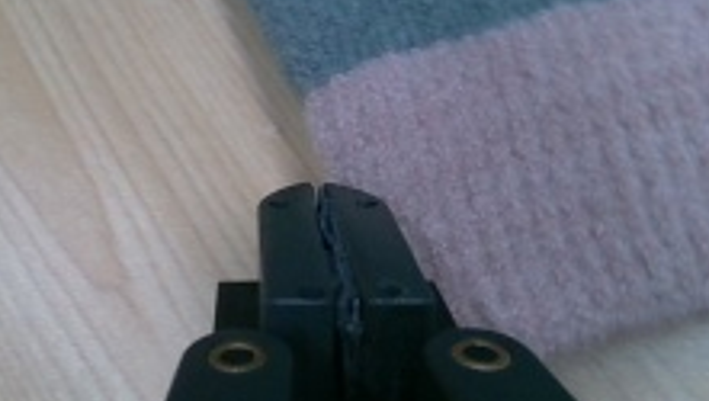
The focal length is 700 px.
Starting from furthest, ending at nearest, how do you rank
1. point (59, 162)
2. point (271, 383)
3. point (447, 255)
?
point (59, 162)
point (447, 255)
point (271, 383)

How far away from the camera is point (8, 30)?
0.12m

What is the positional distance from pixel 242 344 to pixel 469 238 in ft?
0.13

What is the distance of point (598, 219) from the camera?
0.319 feet

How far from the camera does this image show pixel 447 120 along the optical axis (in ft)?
0.33

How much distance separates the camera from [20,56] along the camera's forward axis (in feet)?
0.40

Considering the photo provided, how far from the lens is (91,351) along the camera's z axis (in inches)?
4.37

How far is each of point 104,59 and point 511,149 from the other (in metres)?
0.07

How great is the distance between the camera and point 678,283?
0.10 meters

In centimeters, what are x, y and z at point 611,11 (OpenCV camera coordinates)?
(4.2, -3.2, 12.3)

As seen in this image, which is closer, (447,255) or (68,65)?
(447,255)

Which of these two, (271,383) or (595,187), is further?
(595,187)

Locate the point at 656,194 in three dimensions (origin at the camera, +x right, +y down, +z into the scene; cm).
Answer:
(3.9, -0.1, 9.7)

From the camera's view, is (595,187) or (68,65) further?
(68,65)

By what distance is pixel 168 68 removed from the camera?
0.12 metres

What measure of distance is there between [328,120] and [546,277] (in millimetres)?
37

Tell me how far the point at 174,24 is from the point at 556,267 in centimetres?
7.8

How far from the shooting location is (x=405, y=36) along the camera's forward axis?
0.10 metres

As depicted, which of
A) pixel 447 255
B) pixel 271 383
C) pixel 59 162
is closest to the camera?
pixel 271 383

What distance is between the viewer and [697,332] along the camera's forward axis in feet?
0.37

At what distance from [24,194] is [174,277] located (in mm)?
32

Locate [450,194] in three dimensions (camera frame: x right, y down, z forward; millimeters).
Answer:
(13, -1, 99)

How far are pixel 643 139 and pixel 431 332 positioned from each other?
4.5 cm
